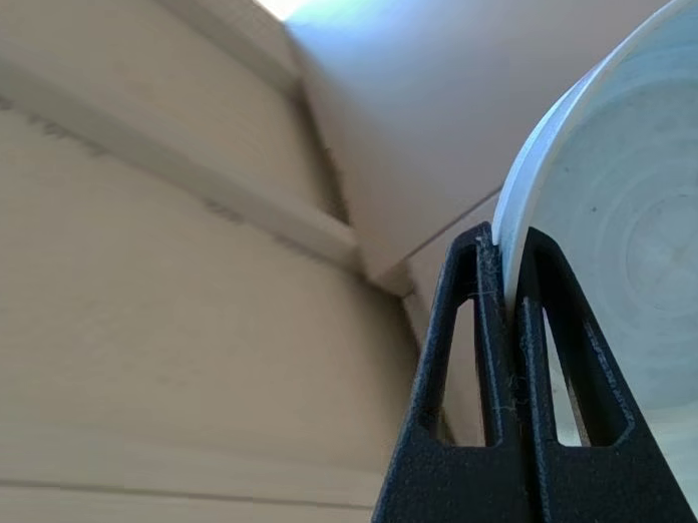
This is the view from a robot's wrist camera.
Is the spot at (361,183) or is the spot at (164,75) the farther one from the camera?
The spot at (361,183).
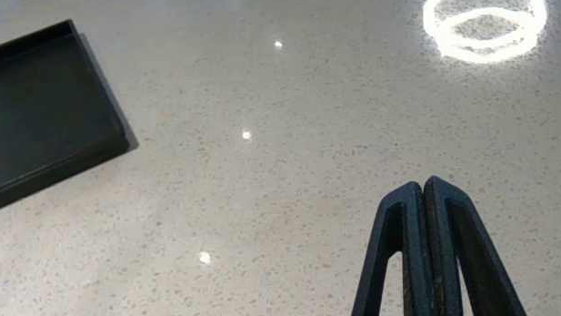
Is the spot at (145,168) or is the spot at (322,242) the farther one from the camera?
The spot at (145,168).
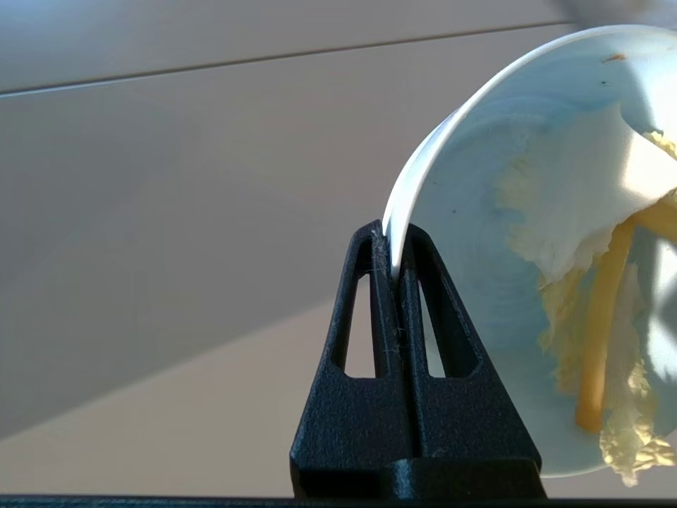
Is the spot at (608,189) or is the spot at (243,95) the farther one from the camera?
The spot at (243,95).
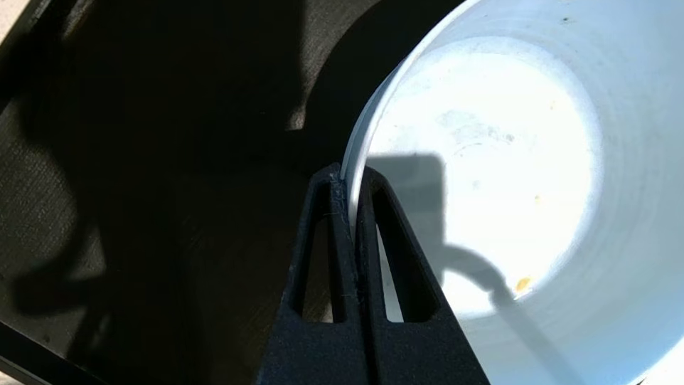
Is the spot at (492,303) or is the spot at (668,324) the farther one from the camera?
The spot at (492,303).
